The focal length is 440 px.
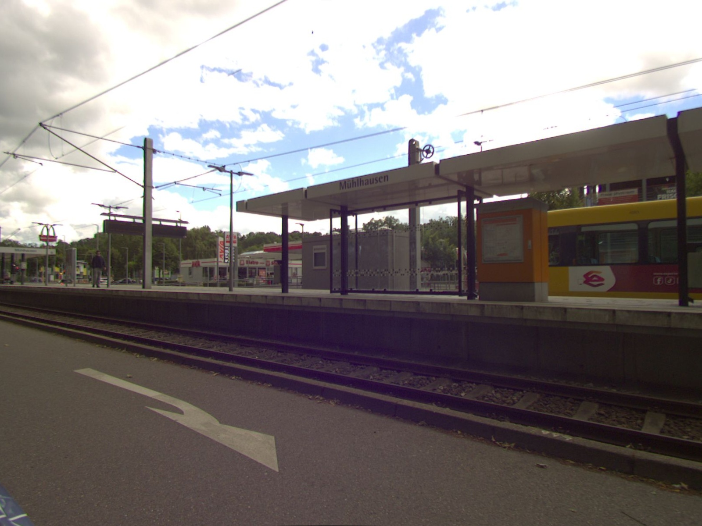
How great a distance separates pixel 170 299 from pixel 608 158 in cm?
1174

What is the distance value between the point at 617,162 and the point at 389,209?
5778 mm

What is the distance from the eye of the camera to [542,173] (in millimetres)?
8503

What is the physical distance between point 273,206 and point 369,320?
4.24 metres

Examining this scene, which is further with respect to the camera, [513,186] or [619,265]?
[619,265]

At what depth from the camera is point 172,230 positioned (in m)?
20.1

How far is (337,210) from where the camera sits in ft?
38.4

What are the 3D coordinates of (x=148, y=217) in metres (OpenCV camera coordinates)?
(-9.10, -1.98, 19.17)

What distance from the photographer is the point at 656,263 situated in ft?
39.0

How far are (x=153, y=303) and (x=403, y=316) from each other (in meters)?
10.7

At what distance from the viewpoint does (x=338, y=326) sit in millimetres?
9922

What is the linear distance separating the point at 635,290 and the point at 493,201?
6.21m

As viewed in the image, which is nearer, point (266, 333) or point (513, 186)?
point (513, 186)

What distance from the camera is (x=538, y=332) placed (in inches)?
289

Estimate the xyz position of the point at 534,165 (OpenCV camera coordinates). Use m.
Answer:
(3.23, -1.67, 7.91)

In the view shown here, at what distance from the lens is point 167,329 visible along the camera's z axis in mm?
13123

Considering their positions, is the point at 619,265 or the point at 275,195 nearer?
the point at 275,195

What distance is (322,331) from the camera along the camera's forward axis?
10.2 metres

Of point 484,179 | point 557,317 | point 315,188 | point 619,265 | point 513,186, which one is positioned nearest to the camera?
point 557,317

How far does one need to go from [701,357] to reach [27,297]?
3112 cm

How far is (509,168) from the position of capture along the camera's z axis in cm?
817

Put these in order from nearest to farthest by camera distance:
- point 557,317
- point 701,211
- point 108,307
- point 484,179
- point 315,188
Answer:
point 557,317
point 484,179
point 315,188
point 701,211
point 108,307

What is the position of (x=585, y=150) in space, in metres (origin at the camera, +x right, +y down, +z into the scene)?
(3.64, -1.71, 6.99)
